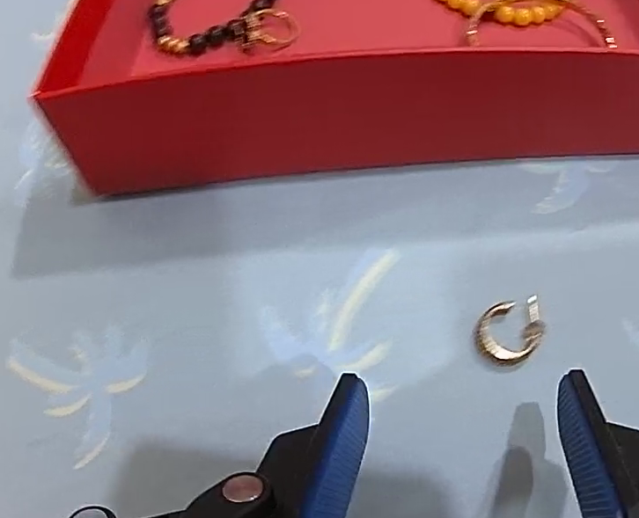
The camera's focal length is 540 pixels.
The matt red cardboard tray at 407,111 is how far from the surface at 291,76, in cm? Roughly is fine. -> 3 cm
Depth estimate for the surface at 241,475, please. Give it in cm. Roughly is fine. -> 9 cm
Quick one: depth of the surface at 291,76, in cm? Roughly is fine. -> 13 cm
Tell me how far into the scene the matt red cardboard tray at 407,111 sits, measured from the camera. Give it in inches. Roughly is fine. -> 6 in
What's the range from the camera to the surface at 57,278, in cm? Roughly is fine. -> 17 cm
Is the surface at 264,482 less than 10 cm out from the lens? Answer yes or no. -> yes
